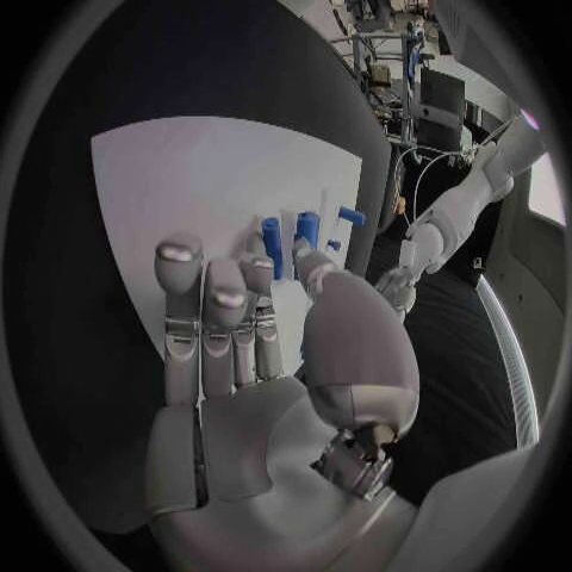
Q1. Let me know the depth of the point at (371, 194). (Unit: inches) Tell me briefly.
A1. 16.2 inches or so.

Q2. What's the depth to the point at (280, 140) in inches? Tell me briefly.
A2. About 5.0 inches from the camera.

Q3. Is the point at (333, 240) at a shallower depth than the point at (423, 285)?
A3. yes

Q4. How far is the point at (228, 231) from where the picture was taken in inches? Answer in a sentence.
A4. Its depth is about 5.0 inches.

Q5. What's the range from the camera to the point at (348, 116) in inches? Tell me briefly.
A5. About 7.7 inches from the camera.

